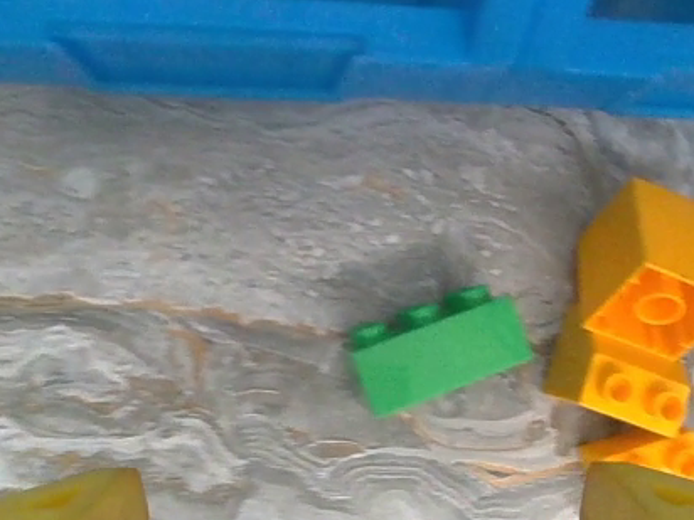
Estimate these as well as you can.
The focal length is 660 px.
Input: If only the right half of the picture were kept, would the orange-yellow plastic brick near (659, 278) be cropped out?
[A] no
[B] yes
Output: [A]
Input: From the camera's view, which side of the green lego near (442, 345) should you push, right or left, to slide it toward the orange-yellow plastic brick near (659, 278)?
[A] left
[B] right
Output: [A]
